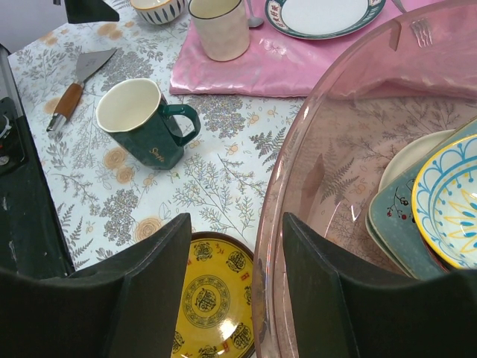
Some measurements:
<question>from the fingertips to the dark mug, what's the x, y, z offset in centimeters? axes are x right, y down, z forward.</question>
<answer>-12.5, -10.3, 20.0</answer>
